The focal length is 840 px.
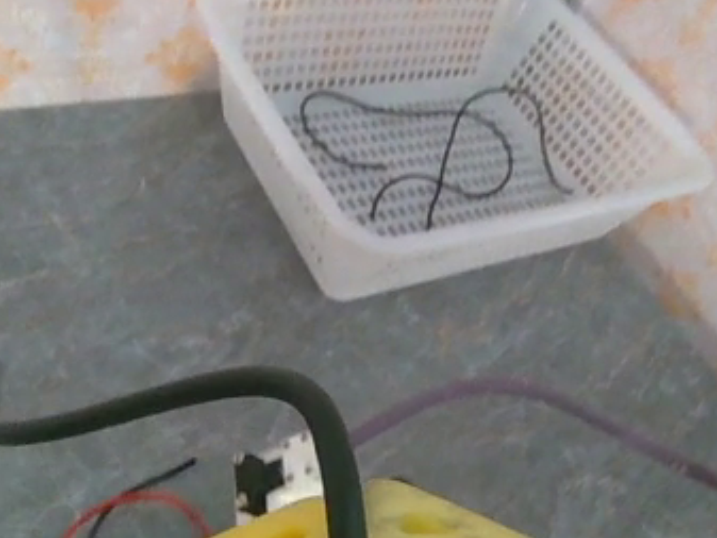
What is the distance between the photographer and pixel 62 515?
0.43 m

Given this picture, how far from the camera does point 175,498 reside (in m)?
0.45

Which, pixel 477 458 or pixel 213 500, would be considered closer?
pixel 213 500

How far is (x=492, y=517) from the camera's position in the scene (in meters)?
0.51

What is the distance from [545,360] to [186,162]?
296 mm

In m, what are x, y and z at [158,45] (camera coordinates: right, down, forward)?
(-0.148, -0.166, 0.611)

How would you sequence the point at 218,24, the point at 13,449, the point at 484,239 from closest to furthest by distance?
the point at 13,449 → the point at 484,239 → the point at 218,24

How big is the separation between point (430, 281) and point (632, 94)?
241mm

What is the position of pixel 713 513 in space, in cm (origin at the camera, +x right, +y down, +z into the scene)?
(23.5, 16.1, 56.2)

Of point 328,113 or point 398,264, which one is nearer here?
point 398,264

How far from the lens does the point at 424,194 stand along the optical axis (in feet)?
2.16

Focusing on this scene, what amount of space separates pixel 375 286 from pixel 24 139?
0.26 meters

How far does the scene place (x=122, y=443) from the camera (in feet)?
1.51

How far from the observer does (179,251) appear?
555mm

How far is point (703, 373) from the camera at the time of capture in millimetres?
645

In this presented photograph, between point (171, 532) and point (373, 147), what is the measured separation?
13.83 inches

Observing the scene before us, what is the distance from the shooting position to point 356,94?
0.71 m
